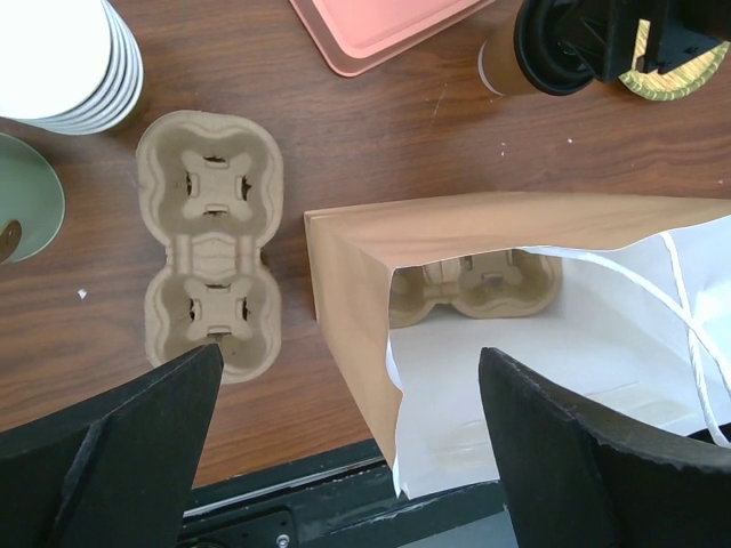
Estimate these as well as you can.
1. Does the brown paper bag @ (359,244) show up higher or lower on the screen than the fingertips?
higher
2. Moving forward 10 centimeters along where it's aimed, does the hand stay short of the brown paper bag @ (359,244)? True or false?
false
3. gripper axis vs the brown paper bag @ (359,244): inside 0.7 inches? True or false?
false
